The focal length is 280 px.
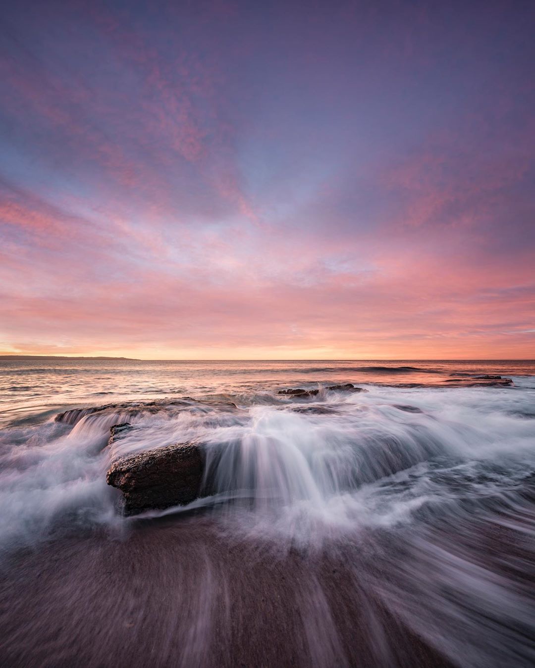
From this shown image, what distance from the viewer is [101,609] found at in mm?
2107

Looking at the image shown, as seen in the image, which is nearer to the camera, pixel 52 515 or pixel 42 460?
pixel 52 515

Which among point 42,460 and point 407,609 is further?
point 42,460

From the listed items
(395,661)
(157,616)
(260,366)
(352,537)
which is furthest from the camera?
(260,366)

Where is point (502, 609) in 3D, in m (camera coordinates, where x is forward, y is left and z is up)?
(2.18, -1.83, -2.15)

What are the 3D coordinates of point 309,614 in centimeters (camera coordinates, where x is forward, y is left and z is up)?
(207, -31, -207)

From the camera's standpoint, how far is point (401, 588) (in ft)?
7.66

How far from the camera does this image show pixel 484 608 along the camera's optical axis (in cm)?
219

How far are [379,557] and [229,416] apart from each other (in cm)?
539

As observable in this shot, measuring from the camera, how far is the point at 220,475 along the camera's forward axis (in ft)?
13.8

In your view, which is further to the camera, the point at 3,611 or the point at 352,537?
the point at 352,537

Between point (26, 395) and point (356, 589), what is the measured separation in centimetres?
1708

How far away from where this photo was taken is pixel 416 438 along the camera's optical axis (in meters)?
6.00

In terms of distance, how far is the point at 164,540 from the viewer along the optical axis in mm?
2969

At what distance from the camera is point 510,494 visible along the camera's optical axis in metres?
4.11

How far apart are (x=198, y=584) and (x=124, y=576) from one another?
2.17ft

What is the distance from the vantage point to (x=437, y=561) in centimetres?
271

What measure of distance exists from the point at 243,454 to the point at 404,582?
9.16ft

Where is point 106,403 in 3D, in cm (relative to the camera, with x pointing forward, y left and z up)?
(1062, 612, -264)

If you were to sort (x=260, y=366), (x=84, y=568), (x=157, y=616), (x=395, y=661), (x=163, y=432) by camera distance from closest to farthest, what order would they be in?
(x=395, y=661) → (x=157, y=616) → (x=84, y=568) → (x=163, y=432) → (x=260, y=366)

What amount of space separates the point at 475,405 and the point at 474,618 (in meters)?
9.83

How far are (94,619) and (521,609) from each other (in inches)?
127

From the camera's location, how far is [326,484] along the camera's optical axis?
14.1ft
